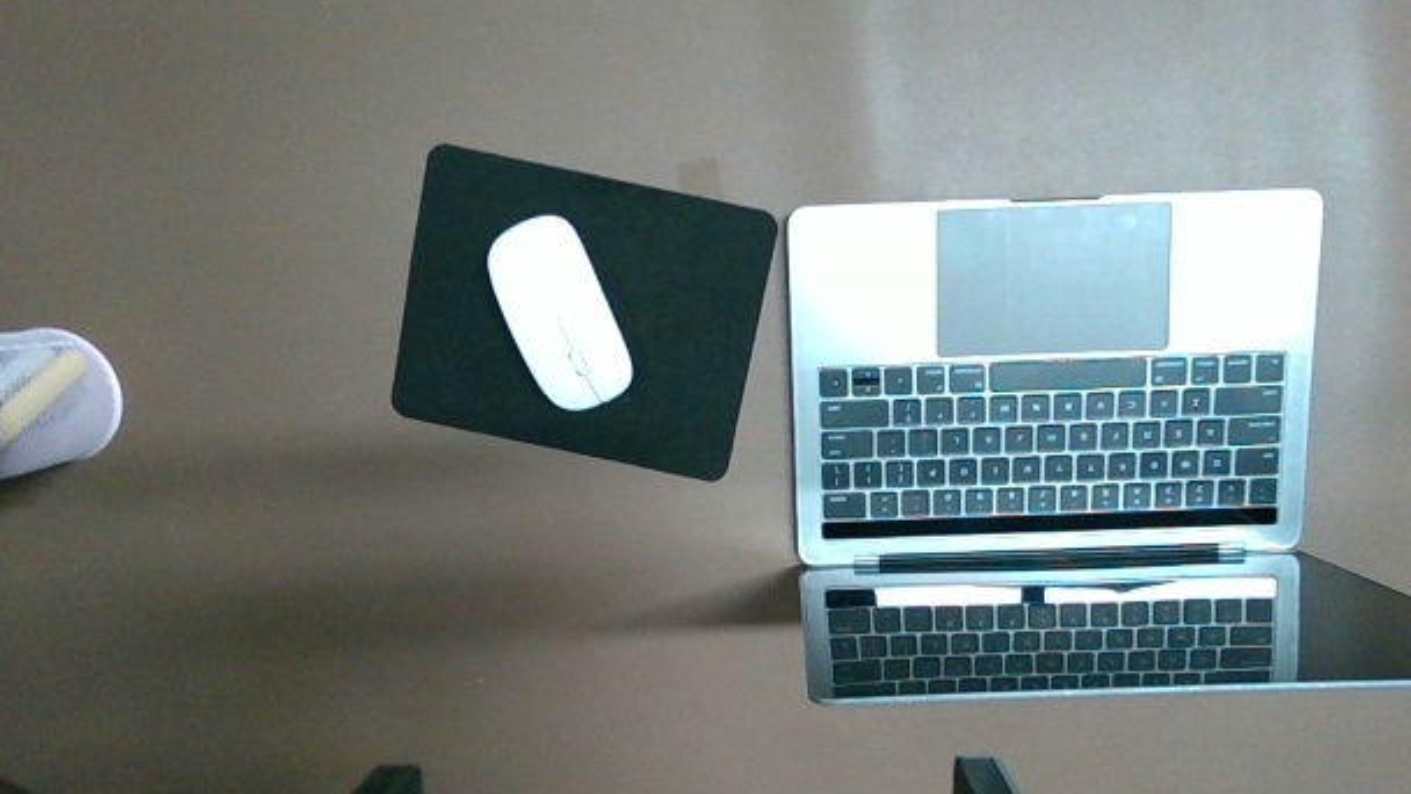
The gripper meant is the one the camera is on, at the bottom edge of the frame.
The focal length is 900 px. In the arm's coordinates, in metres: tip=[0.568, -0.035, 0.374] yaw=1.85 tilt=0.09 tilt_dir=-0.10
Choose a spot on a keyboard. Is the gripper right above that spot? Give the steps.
Keyboard: pixel (936, 449)
Going straight down, the gripper lands at: (754, 435)
Offset right in the image: about 0.108 m
Offset up in the image: about -0.009 m
Image right, in the arm's axes = (cos(yaw), sin(yaw)) = (cos(1.85), sin(1.85)) = (-0.276, 0.961)
Image up, in the arm's axes = (-sin(yaw), cos(yaw)) = (-0.961, -0.276)
Move = offset right * image right + offset up * image up = 0.108 * (-0.276, 0.961) + (-0.009) * (-0.961, -0.276) = (-0.021, 0.106) m
New position = tip + move = (0.568, -0.035) + (-0.021, 0.106) = (0.547, 0.071) m
Distance to move = sqrt((-0.021)^2 + 0.106^2) = 0.108 m
Lined up (within 0.02 m)? 0.108 >= 0.02, so no
